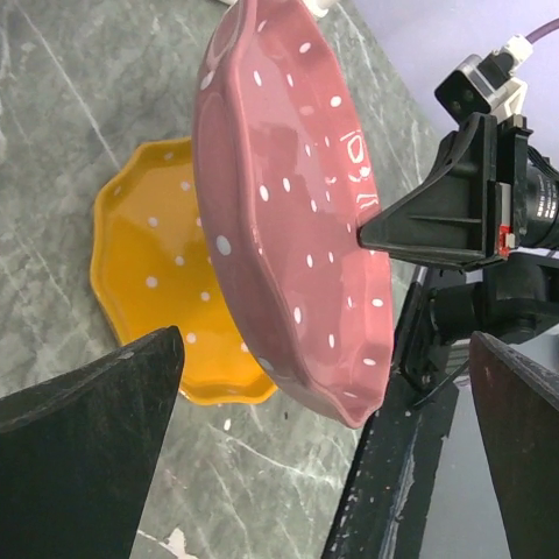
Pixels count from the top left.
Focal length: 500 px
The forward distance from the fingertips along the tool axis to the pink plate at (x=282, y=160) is 0.10 m.
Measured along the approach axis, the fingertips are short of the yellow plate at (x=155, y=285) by 0.12 m.
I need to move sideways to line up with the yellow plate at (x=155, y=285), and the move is 0.12 m left.
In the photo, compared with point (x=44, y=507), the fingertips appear higher.
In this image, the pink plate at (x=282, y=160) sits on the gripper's left.
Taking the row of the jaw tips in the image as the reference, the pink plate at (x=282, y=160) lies above it.
